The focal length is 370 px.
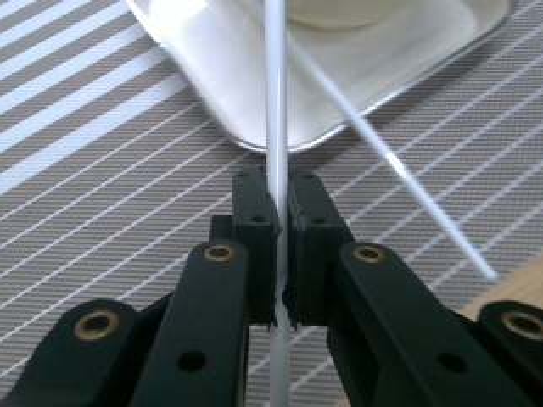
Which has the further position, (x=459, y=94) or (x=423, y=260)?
(x=459, y=94)

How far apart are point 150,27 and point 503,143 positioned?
0.17 metres

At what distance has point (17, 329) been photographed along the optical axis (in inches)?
5.66

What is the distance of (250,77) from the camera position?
0.18 meters

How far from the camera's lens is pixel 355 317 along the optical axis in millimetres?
69

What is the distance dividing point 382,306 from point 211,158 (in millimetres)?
120

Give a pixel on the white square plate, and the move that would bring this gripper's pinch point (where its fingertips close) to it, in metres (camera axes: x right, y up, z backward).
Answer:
(221, 60), offset (-0.028, 0.074, -0.071)

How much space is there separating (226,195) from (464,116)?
11.1 centimetres

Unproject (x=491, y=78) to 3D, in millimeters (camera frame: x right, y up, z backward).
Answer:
(101, 58, -175)

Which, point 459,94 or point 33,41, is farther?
point 33,41

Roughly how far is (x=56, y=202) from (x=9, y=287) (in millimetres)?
41

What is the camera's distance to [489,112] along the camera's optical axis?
0.554ft

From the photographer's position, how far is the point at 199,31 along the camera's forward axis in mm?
191

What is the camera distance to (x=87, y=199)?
6.41 inches

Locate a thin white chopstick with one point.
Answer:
(275, 94)

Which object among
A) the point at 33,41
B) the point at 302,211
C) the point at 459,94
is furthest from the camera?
the point at 33,41

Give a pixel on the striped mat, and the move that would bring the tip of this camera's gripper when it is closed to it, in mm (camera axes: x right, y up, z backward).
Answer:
(17,170), offset (-126, 18, -58)

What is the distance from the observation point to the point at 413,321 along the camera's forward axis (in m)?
0.06

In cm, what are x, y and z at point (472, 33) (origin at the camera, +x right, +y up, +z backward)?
(9.6, 8.2, -18.1)

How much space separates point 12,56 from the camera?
0.642ft
